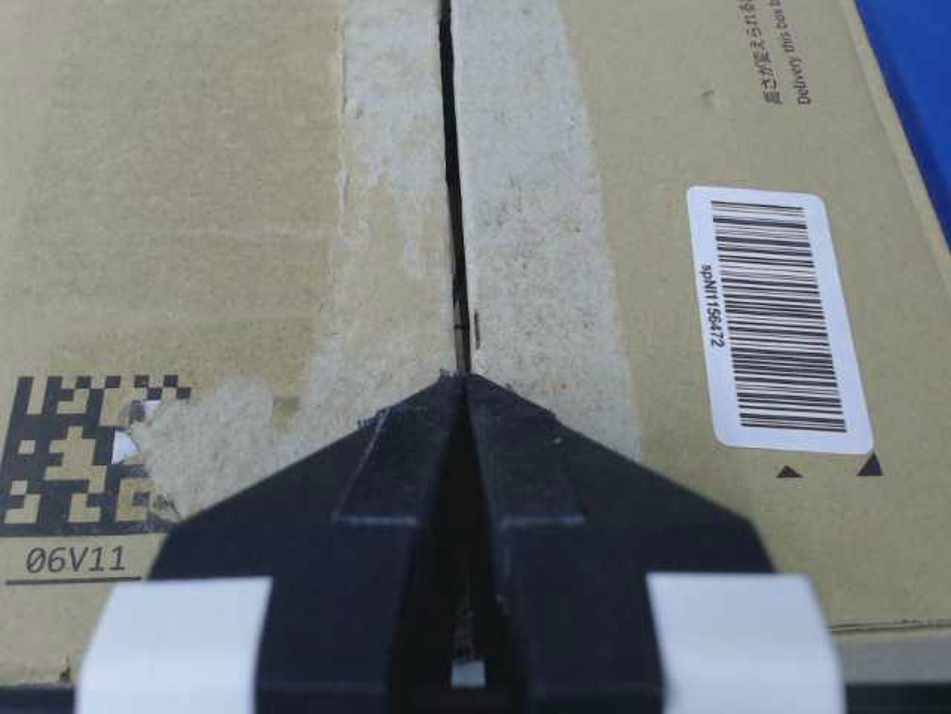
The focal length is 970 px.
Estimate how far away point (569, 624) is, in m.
0.08
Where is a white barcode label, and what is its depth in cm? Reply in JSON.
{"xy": [776, 314], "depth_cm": 18.7}
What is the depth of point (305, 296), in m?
0.18
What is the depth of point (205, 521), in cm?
9.9
